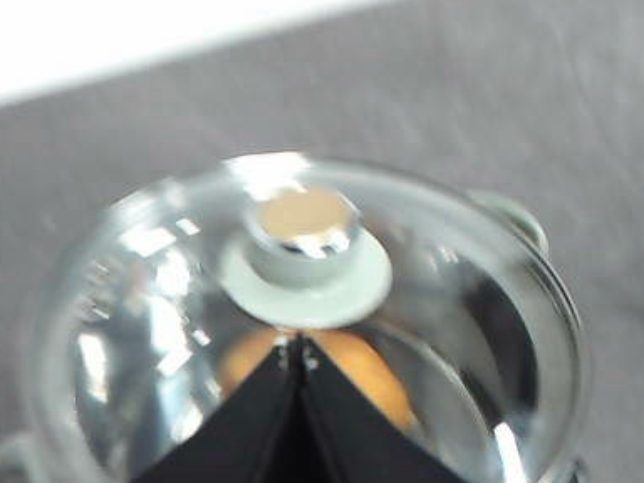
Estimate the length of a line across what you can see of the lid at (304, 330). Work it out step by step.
True size ≈ 23.9 cm
Opposite edges: (25, 330), (577, 330)
Size in the image = 577 - 25 = 552 px
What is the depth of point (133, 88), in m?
0.792
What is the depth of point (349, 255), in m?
0.295
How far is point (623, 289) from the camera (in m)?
0.539
